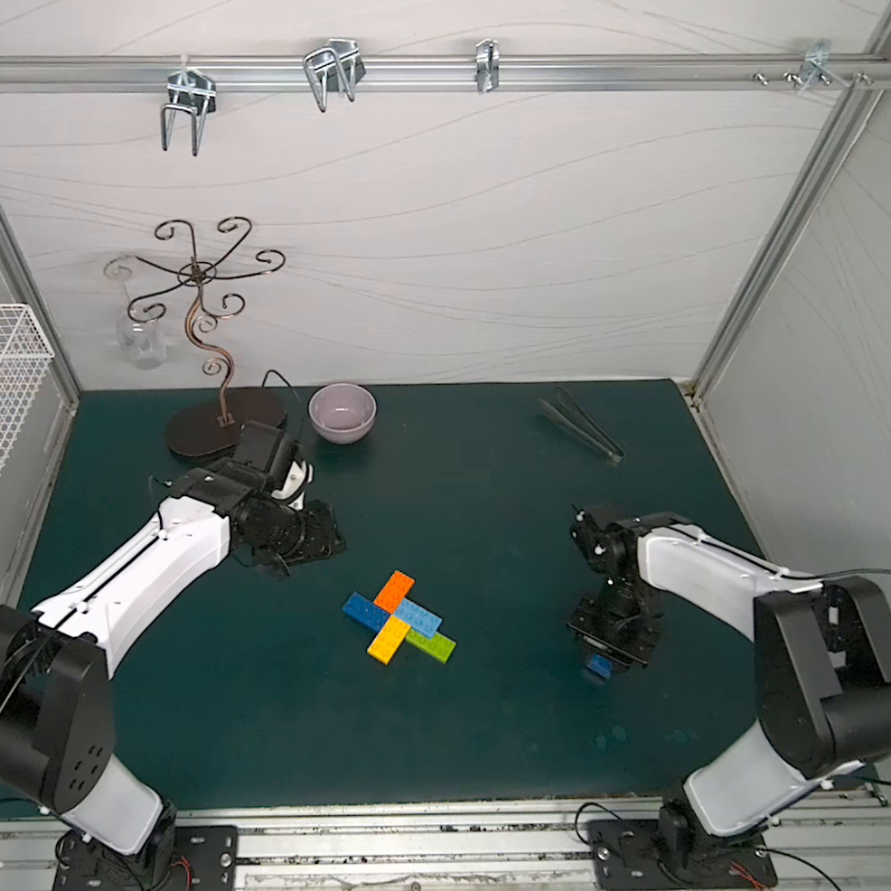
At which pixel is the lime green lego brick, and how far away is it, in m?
(441, 648), 0.913 m
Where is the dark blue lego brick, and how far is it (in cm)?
(357, 605), 94.1 cm
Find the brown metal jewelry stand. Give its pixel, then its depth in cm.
(202, 433), 114.3 cm
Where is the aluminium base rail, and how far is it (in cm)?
(549, 855), 77.2 cm
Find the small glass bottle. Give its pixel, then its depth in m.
(142, 342), 1.005 m
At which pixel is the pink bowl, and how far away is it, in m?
(341, 414), 1.154 m
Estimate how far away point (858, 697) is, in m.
0.475
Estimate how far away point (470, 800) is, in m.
0.799
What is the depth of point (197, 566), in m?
0.582
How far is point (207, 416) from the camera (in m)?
1.165
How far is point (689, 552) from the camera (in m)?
0.622
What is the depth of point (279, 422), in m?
1.169
